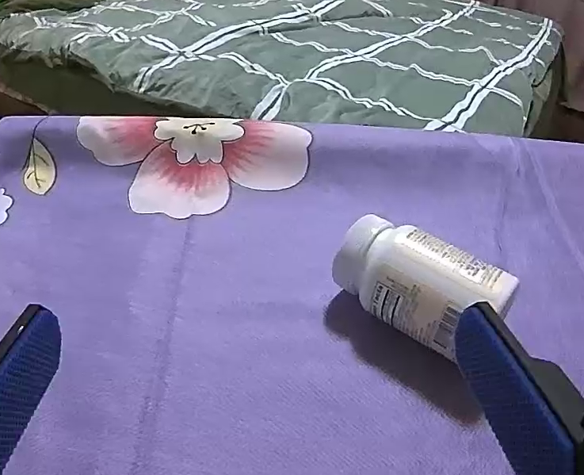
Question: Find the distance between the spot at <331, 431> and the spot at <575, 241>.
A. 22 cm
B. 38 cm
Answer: A

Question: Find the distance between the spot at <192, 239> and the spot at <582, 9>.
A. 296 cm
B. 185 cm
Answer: A

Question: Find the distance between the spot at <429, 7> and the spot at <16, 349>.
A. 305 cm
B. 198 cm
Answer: B

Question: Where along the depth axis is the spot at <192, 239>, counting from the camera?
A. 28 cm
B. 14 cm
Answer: A

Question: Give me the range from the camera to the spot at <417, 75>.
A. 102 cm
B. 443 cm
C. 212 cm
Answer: A

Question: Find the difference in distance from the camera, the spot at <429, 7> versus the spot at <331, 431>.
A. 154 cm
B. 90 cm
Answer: A

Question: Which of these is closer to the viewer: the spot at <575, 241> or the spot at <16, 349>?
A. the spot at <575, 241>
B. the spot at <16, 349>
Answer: B

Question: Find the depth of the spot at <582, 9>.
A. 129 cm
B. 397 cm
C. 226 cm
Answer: C

